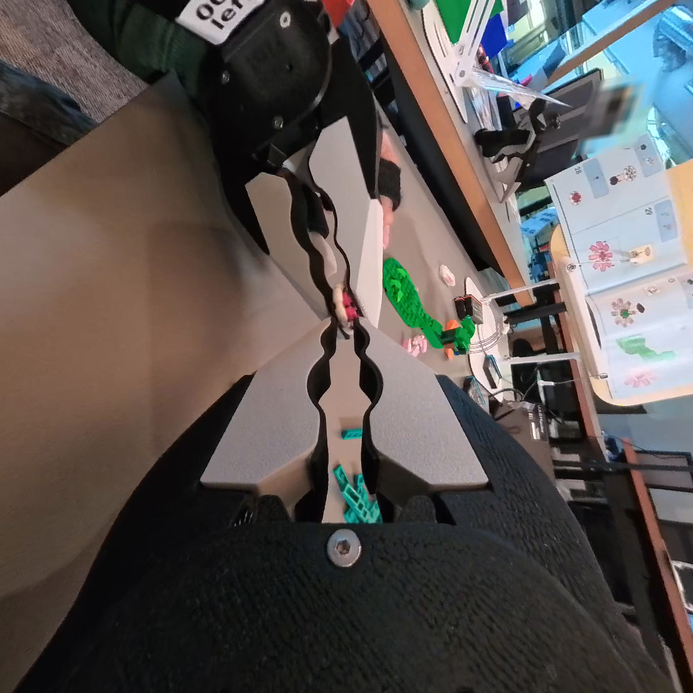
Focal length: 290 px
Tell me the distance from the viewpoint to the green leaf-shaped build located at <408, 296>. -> Close to 35.4 centimeters.
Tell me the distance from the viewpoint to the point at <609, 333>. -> Close to 45.4 centimeters.
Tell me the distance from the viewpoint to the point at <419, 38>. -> Close to 39.8 centimeters.
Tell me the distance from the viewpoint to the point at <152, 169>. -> Close to 16.8 centimeters.
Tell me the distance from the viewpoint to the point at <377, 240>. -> Close to 14.4 centimeters.
